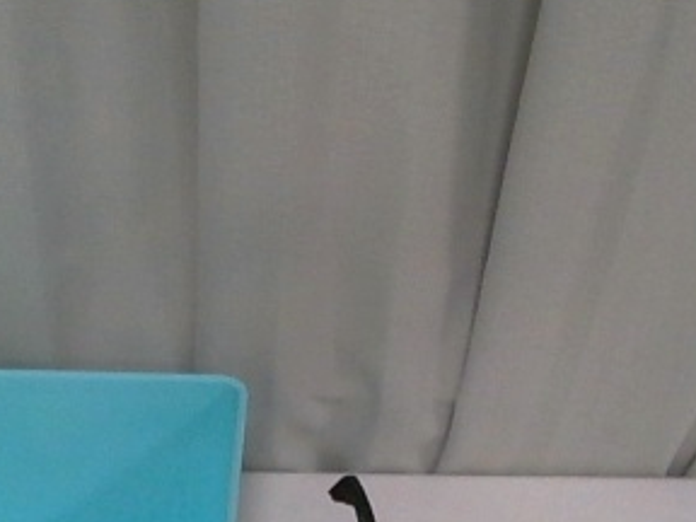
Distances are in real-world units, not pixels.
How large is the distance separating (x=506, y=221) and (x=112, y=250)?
0.591ft

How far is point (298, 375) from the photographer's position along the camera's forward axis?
0.490 meters

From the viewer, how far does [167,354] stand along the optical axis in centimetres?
48.0

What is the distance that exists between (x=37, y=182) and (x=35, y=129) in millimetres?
25

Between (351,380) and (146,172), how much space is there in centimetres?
15.1

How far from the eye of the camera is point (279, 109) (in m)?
0.409

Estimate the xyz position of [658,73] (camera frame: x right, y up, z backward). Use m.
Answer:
(0.122, 0.073, -0.410)

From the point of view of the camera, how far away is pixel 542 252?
1.485ft

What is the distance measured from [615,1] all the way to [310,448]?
26.9 centimetres

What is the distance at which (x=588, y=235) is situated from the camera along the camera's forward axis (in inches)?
17.69

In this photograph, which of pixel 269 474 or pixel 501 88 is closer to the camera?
pixel 501 88

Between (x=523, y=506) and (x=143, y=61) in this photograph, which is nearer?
(x=143, y=61)

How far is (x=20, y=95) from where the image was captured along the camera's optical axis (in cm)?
39.9

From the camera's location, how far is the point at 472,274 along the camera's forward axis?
47.2 cm

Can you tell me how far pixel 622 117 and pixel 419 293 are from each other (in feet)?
0.389

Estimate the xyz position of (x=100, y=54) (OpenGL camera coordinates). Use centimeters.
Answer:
(-10.3, 8.5, -40.0)

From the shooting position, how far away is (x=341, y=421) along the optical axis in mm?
514

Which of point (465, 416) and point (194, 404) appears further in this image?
point (465, 416)

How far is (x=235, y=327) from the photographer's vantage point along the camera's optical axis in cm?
46.8

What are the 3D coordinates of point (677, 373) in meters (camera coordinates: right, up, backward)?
(0.166, -0.058, -0.507)

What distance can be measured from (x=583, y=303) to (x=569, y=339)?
23 mm
